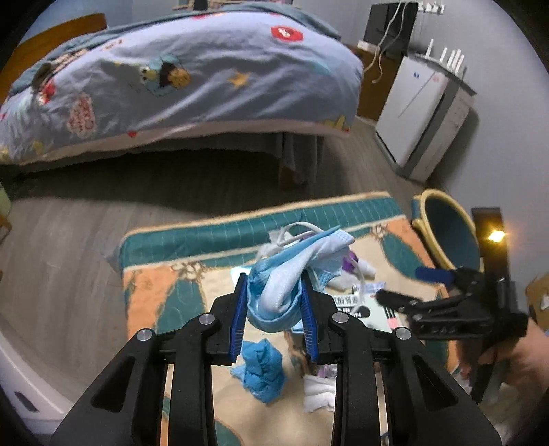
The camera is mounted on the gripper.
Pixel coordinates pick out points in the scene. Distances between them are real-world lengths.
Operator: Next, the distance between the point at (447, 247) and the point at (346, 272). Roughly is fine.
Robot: My estimate is 45 centimetres.
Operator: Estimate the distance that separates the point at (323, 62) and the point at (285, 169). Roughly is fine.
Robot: Roughly 35 centimetres in a straight line.
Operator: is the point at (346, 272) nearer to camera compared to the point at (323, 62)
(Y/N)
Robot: Y
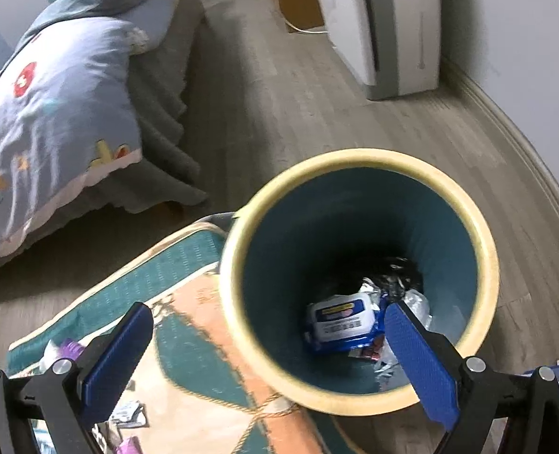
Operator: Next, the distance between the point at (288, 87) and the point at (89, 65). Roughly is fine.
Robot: My estimate is 66 centimetres.
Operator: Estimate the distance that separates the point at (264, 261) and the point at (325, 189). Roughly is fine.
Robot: Roughly 11 centimetres in a straight line.
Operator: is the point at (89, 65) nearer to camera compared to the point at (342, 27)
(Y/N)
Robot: Y
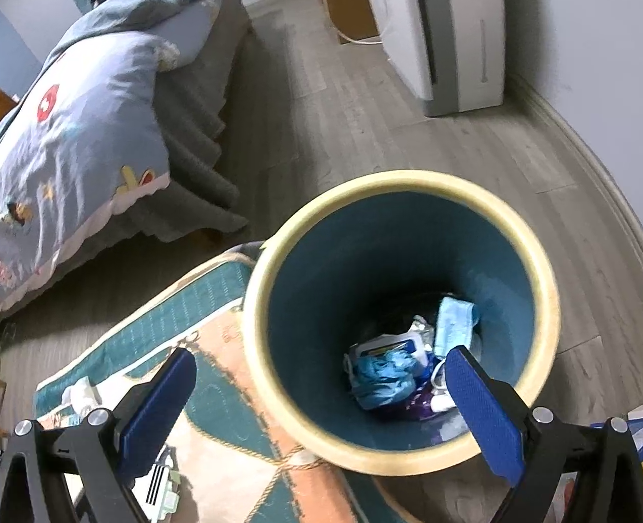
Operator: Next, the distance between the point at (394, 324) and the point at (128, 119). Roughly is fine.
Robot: My estimate is 46 centimetres.
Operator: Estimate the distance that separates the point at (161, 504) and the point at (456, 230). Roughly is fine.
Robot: Roughly 42 centimetres in a straight line.
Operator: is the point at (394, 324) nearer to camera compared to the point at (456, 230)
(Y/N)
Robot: N
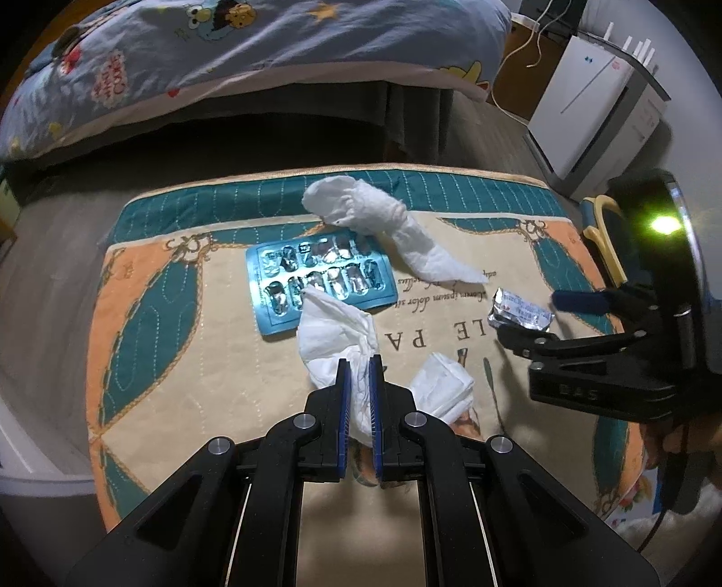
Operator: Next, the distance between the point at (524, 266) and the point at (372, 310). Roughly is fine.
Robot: My estimate is 15 centimetres.
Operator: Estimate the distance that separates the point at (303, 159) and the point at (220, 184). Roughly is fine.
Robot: Roughly 44 centimetres in a straight line.
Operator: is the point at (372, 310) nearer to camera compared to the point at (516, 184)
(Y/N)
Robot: Y
